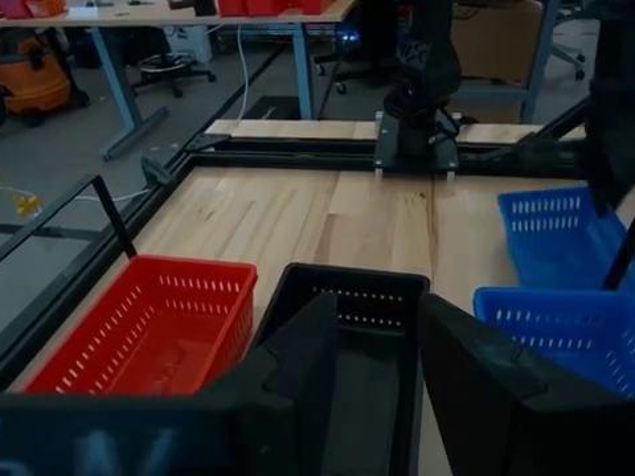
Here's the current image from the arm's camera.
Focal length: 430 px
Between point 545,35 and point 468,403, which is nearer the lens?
Point 468,403
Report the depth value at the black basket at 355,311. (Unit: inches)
Roughly 14.1 in
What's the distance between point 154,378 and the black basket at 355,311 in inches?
Roughly 7.0 in
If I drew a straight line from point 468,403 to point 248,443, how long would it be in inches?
Roughly 2.0 in
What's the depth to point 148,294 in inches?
Roughly 15.2 in
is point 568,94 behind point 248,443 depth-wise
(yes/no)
Yes
